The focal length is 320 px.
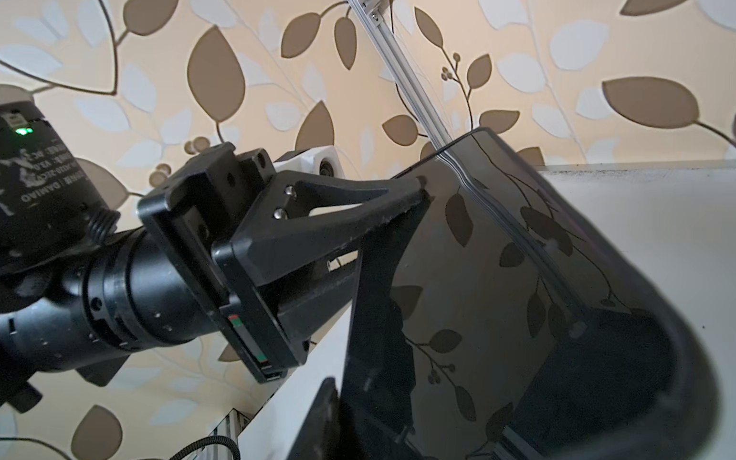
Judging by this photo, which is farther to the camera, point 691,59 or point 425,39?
point 425,39

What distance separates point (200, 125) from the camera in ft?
1.95

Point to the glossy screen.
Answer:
(483,284)

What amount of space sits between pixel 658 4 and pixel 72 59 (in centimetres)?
80.5

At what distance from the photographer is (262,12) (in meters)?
0.61

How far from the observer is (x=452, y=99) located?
69.1cm

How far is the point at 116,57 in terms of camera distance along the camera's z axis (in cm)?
53.2

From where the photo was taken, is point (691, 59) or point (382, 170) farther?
point (382, 170)

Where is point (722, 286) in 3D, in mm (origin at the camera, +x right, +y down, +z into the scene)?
(337, 51, 291)

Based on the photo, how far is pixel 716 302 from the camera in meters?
0.29

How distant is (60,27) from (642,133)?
88.3 centimetres

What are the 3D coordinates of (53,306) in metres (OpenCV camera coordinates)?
(-0.139, 0.032, 0.151)

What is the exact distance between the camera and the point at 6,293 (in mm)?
154

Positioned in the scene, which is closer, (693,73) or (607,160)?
(693,73)

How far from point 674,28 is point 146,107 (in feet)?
2.49

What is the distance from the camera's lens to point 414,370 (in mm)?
95

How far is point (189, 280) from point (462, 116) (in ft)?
2.27

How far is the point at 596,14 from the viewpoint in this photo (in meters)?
0.39
